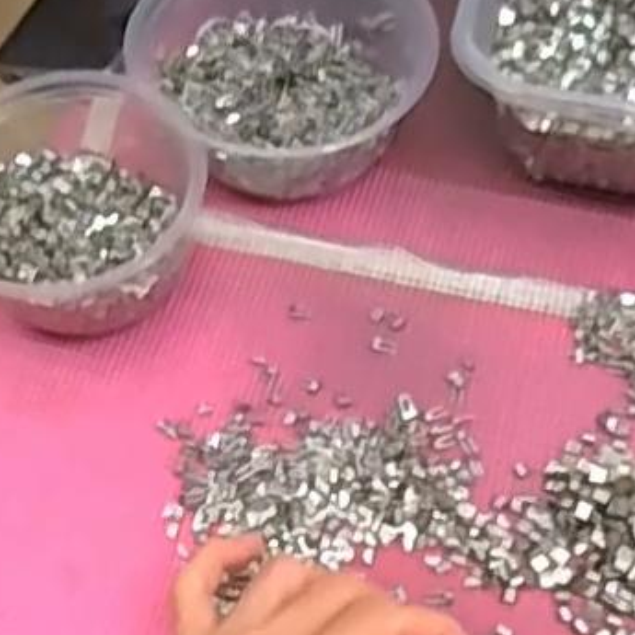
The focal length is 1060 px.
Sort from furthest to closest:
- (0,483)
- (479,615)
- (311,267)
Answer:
1. (311,267)
2. (0,483)
3. (479,615)

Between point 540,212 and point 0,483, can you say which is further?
point 540,212

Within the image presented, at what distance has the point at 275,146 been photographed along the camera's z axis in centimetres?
46.1

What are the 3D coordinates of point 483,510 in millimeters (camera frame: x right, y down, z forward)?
(65, 76, 407)

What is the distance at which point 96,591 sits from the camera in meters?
0.397

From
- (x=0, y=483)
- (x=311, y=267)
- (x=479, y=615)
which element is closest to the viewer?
(x=479, y=615)

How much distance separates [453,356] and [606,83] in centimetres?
14.6

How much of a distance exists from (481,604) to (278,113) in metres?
0.235

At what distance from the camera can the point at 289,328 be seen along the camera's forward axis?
0.464 m

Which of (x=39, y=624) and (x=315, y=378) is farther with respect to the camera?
(x=315, y=378)

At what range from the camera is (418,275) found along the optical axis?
47.7 cm

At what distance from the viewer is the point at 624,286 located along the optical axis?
46.8 centimetres

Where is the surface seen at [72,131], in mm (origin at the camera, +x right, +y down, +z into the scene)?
(-120, -91, 534)

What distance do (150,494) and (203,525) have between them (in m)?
0.026

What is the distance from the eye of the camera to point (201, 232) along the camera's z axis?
0.492 m

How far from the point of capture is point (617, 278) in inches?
18.57

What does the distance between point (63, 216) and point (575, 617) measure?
266 mm

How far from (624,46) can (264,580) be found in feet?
1.060

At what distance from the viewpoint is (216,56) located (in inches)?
20.36

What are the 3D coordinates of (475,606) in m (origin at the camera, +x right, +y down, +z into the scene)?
(0.059, 0.108, 0.387)

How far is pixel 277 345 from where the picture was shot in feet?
1.505

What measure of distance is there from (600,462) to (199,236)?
0.677 ft

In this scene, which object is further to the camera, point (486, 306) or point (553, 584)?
point (486, 306)
